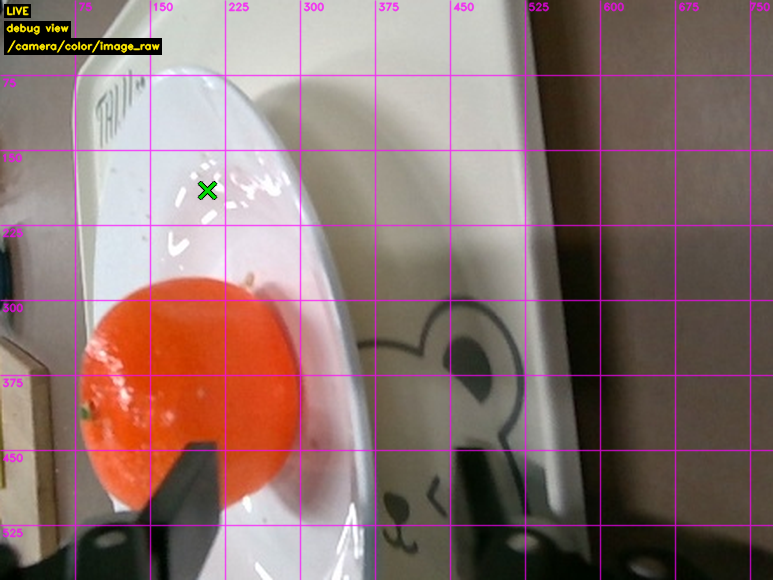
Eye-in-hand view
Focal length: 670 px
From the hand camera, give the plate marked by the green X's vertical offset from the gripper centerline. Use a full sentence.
Aligning the fingers with the plate marked by the green X, as seen in the wrist camera, takes a vertical move of 2.6 inches up.

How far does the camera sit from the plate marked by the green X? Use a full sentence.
The range from the camera to the plate marked by the green X is 9.6 inches.

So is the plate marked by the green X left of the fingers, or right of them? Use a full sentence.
From the hand's current position, the plate marked by the green X is to the left.

